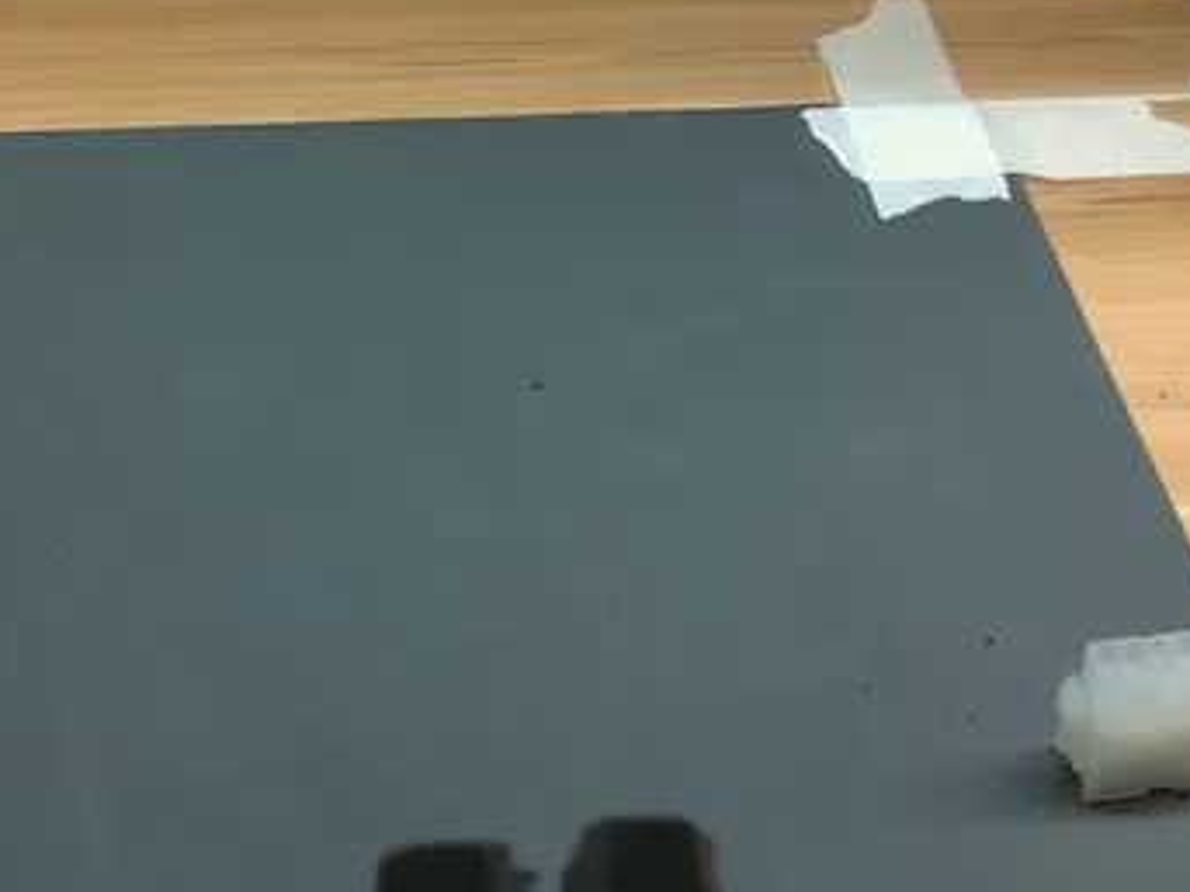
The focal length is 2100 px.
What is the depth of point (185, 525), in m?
0.378
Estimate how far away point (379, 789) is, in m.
0.332
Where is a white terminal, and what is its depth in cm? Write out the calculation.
Location: (1160, 706)
Edges: (1151, 635), (1168, 790)
Size in the image = √((1168 - 1151)² + (790 - 635)²) = 156 px
Real size ≈ 2.5 cm
Depth = focal length · real size / size in the image = 2100 · 2.5 / 156 = 33.7 cm
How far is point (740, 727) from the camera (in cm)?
34.2
